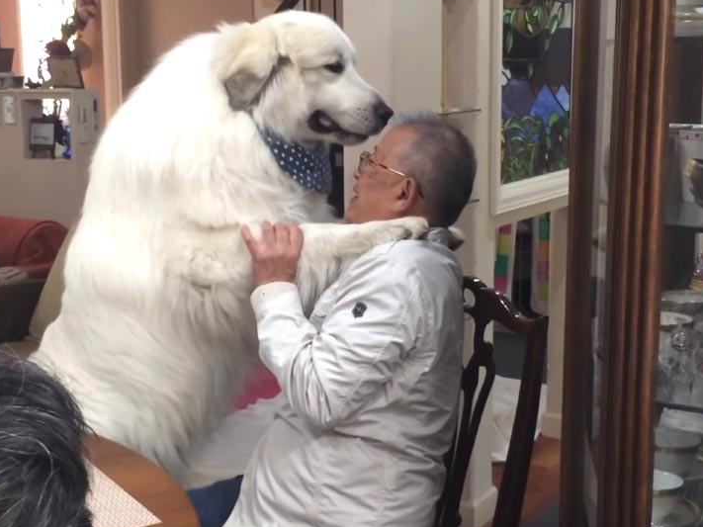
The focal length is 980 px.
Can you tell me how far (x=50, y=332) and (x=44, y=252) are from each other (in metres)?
2.10

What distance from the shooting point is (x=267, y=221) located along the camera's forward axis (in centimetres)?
171

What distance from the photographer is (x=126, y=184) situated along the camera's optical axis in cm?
175

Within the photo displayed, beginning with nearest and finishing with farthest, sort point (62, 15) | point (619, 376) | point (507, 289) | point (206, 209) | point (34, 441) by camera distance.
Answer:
point (34, 441) < point (619, 376) < point (206, 209) < point (507, 289) < point (62, 15)

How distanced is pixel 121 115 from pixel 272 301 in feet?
1.71

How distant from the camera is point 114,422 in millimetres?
1794

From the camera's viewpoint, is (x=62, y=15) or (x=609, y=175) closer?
(x=609, y=175)

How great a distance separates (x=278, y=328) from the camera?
1490mm

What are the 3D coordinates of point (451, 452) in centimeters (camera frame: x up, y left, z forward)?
(-32, -17, 169)

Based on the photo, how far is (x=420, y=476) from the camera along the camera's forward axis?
4.95 ft

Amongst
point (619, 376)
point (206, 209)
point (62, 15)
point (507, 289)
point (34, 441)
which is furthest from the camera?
point (62, 15)

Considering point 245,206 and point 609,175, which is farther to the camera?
point 245,206

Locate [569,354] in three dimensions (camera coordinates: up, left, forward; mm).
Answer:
(-149, -356, 1637)

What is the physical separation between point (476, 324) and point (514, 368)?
2.97 meters

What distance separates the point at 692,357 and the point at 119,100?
18.1 ft

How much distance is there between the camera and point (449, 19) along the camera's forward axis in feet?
8.87

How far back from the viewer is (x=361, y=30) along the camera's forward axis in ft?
7.73

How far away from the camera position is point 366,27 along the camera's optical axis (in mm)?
2350

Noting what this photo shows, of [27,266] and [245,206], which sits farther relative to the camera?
[27,266]

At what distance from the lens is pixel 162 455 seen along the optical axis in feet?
5.98

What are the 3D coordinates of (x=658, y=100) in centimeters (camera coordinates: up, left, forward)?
(21, -39, 129)

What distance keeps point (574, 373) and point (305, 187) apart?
58cm

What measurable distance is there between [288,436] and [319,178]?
53cm
